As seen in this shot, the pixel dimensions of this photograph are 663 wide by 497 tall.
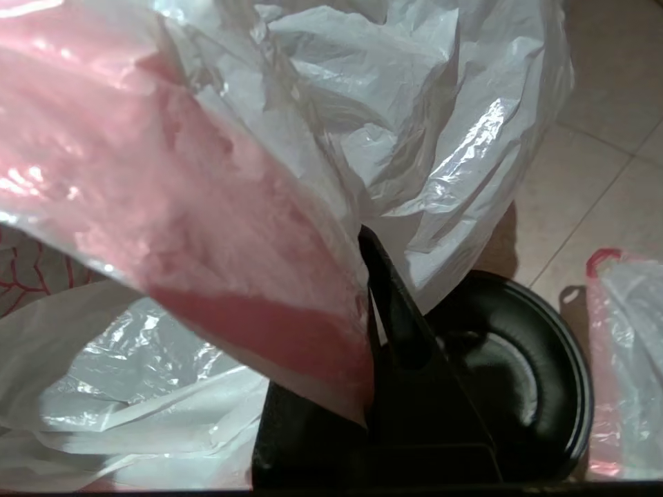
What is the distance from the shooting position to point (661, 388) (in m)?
0.444

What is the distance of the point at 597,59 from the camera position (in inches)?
33.47

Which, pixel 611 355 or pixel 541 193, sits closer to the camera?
pixel 611 355

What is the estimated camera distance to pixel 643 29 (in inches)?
32.96

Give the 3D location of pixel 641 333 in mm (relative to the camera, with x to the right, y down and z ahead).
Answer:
(311, 86, 455)

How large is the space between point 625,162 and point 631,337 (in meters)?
0.440

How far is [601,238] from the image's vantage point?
74.5cm

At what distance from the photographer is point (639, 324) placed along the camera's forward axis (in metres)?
0.456

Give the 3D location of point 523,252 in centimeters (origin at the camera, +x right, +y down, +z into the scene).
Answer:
(32.9, 0.6, 77.5)

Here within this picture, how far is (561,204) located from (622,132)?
16.6 centimetres

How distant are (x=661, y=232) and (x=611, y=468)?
0.442 meters

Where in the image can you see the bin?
(525, 373)

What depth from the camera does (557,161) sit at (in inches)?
31.93

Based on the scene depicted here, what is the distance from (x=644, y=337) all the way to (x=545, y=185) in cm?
41.0

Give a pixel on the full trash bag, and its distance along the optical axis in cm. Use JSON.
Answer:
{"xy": [657, 358], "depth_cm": 44.7}

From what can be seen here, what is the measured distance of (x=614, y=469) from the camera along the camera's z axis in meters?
0.446

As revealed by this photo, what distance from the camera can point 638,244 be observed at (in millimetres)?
729
